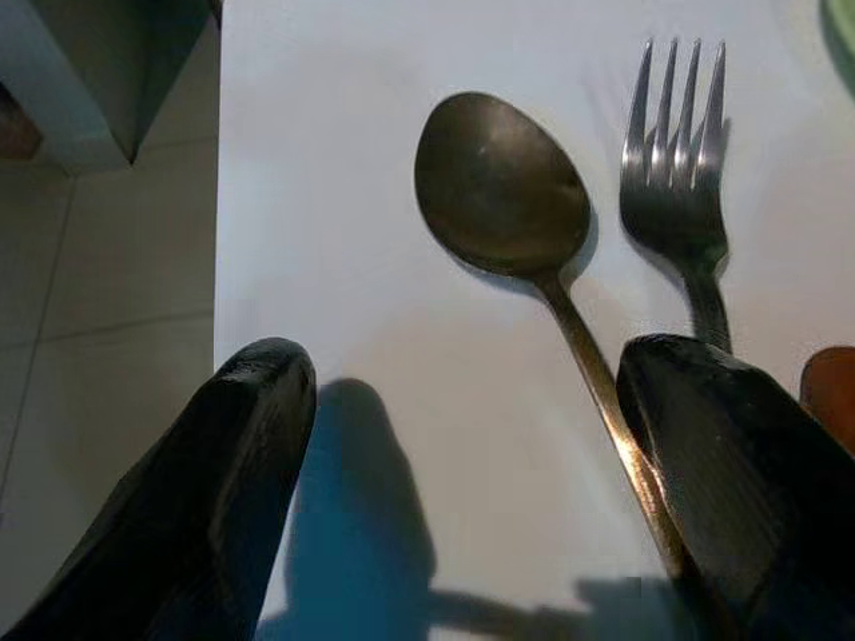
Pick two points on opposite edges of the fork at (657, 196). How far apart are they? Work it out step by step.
Actual size: about 2.4 cm
Edge pixels: (620, 197), (719, 195)
Size in pixels = sqrt((719 - 620)^2 + (197 - 195)^2) = 99 px
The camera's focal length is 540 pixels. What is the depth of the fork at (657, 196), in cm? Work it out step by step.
Depth = focal length * actual size / size in pixels = 540 * 2.4 / 99 = 13.1 cm
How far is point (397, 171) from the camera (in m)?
0.141
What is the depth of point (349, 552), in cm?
10.2
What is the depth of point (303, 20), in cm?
17.9
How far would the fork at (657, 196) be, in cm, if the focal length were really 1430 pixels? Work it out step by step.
Depth = focal length * actual size / size in pixels = 1430 * 2.4 / 99 = 34.7 cm
